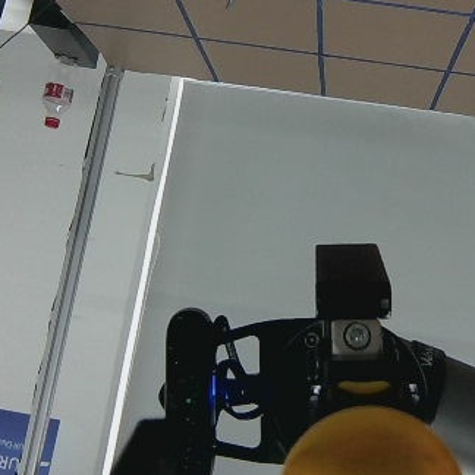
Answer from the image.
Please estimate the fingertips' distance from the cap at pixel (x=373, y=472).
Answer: Roughly 7.6 cm.
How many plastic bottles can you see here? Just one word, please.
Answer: One
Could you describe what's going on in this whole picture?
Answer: A black robotic device with a rounded orange part fills the lower right, in front of a large pale grey surface. A clear bottle with a red cap and label appears upside down at the upper left, and a blue sign with white lettering is at the lower left. Brownish tiles with dark lines run along the top.
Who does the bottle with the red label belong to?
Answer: I can't tell from the photo who owns the bottle.
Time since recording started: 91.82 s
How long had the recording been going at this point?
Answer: It had been going for 91.82 s.
